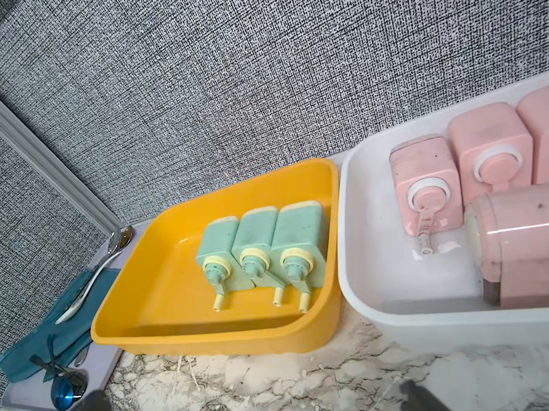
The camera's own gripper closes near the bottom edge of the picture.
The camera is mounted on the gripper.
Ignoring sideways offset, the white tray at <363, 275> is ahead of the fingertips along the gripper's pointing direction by 0.19 meters.
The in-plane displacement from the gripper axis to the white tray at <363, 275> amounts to 0.10 meters right and 0.08 meters down.
